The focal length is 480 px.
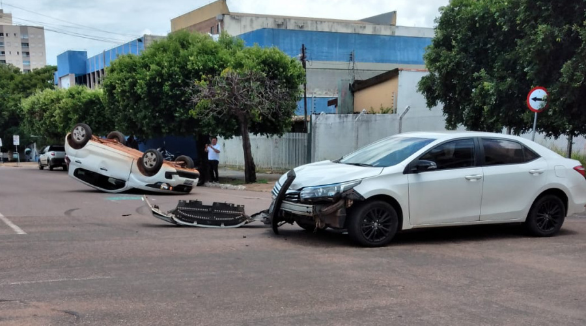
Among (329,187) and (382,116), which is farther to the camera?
(382,116)

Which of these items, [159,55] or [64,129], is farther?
[64,129]

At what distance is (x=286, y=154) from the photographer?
1019 inches

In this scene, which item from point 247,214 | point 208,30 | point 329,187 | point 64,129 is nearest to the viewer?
point 329,187

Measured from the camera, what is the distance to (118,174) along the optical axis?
1368 cm

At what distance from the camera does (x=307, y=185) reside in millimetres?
6801

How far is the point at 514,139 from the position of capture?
301 inches

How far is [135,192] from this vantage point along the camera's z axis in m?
14.6

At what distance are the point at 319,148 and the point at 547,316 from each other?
20130 millimetres

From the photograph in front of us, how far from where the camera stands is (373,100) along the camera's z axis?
2689 centimetres

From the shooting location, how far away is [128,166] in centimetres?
1367

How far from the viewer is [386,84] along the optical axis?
2547 centimetres

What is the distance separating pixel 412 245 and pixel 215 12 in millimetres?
47556

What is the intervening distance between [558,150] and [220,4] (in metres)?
39.8

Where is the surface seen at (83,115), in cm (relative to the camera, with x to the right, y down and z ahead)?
(-1283, -293, 2969)

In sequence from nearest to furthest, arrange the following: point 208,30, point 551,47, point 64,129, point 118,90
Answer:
point 551,47 → point 118,90 → point 64,129 → point 208,30

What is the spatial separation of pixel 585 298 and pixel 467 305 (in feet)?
4.39

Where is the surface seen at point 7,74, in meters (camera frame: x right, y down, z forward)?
(-33.65, -10.47, 57.09)

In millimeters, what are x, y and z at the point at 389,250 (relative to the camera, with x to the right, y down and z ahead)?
(1340, 1214, 6715)

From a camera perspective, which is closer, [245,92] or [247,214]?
[247,214]

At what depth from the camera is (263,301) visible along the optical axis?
182 inches

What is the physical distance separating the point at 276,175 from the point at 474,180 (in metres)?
17.2

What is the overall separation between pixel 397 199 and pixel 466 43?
10924 mm
